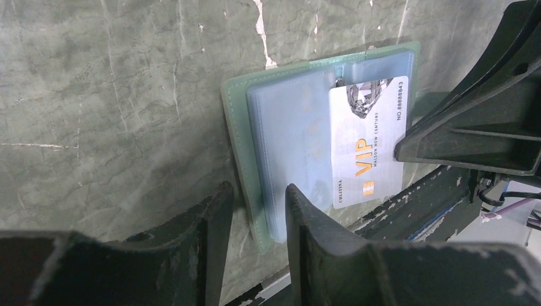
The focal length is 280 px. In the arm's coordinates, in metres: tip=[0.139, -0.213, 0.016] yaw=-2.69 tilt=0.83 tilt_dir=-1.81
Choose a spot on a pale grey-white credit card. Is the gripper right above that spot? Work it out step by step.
Pale grey-white credit card: at (366, 144)
Going straight down, the gripper lands at: (252, 183)
Gap right in the picture: about 0.079 m
Gap up in the picture: about 0.015 m
Picture right, in the arm's axes = (cos(yaw), sin(yaw)) = (cos(-2.69), sin(-2.69)) = (-0.900, -0.436)
Picture up, in the arm's axes = (-sin(yaw), cos(yaw)) = (0.436, -0.900)
Move = gap right * picture right + gap up * picture up = 0.079 * (-0.900, -0.436) + 0.015 * (0.436, -0.900) = (-0.065, -0.048) m
Goal = tip + move = (0.139, -0.213) + (-0.065, -0.048) = (0.074, -0.261) m
Length of the move = sqrt((-0.065)^2 + (-0.048)^2) = 0.081 m
Lined up (within 0.02 m)? 0.081 >= 0.02, so no
